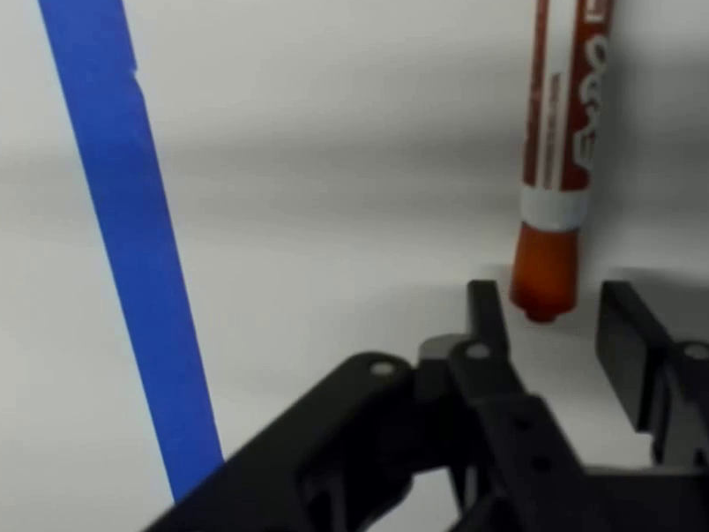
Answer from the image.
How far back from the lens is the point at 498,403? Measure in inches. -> I'd say 4.0 inches.
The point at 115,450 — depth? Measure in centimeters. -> Somewhere near 24.9 centimeters.
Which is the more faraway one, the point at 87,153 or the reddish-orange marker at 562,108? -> That's the point at 87,153.
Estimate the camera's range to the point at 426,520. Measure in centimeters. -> Somewhere near 23.7 centimeters.
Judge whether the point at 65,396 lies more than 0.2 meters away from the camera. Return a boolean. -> true
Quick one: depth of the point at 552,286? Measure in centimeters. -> The camera is 16.2 centimeters from the point at 552,286.
